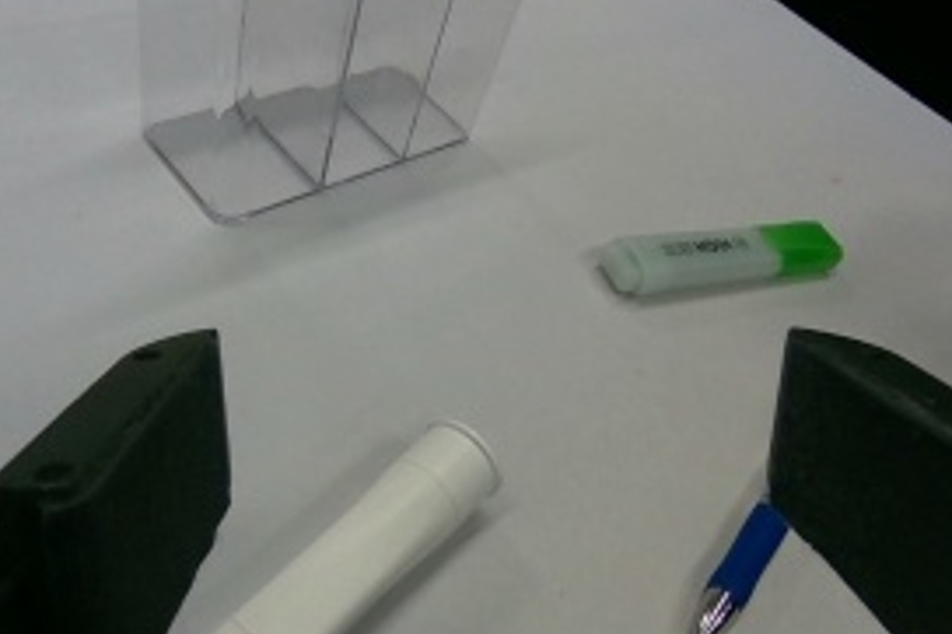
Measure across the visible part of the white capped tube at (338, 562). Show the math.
Actual size: about 2.1 cm
Endpoints: (317, 540), (377, 603)
Size in the image = sqrt((377 - 317)^2 + (603 - 540)^2) = 87 px
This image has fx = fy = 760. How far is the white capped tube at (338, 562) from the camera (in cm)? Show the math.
Depth = focal length * actual size / size in the image = 760 * 2.1 / 87 = 18.3 cm
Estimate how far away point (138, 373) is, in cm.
8.4
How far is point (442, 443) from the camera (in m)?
0.20
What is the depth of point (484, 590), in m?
0.21
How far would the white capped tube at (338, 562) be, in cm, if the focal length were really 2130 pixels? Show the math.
Depth = focal length * actual size / size in the image = 2130 * 2.1 / 87 = 51.4 cm
